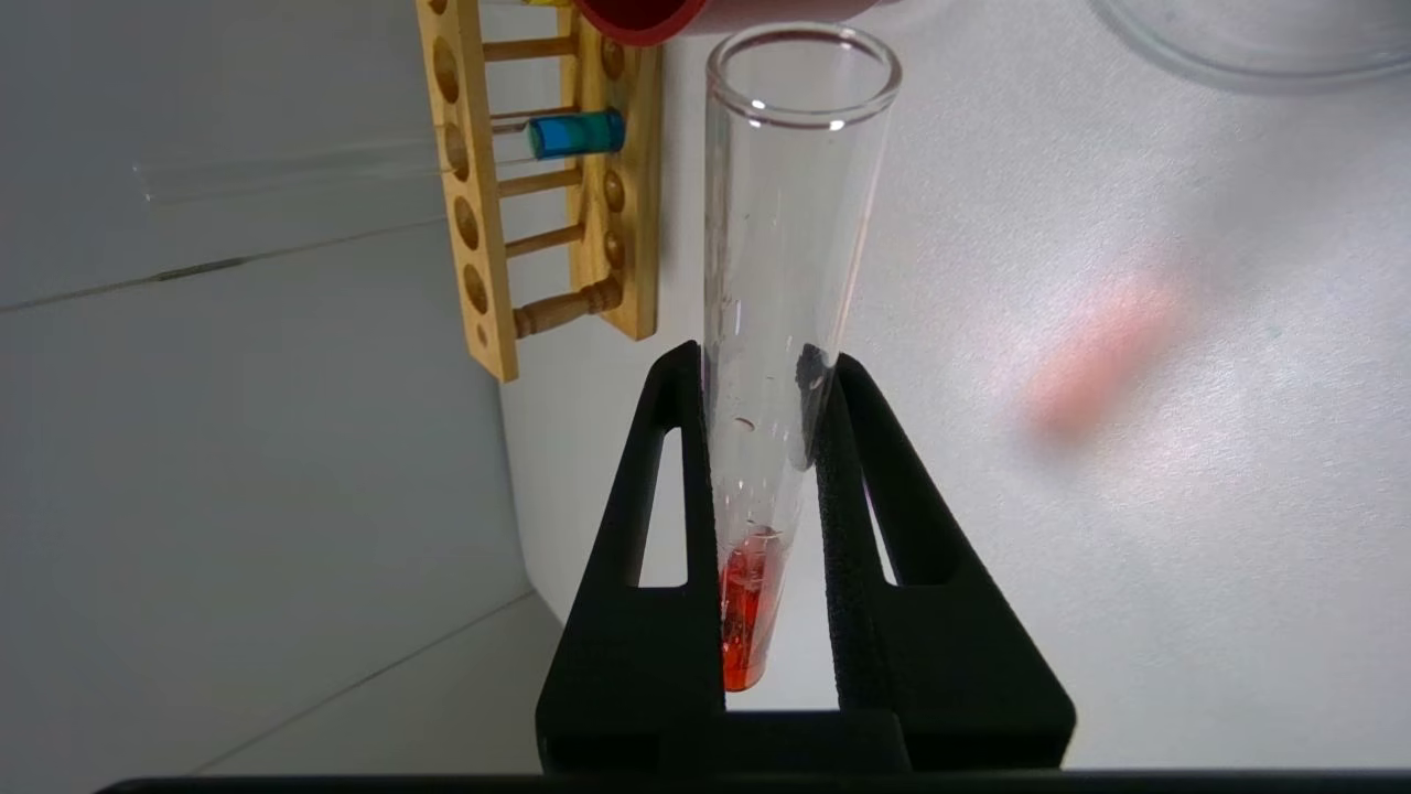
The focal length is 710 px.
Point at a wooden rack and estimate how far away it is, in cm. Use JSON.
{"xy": [610, 183], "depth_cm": 34.3}
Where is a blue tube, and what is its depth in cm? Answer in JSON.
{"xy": [585, 133], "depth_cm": 30.6}
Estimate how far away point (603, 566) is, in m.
0.09
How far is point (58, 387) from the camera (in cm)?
42.1
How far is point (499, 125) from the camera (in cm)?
30.3
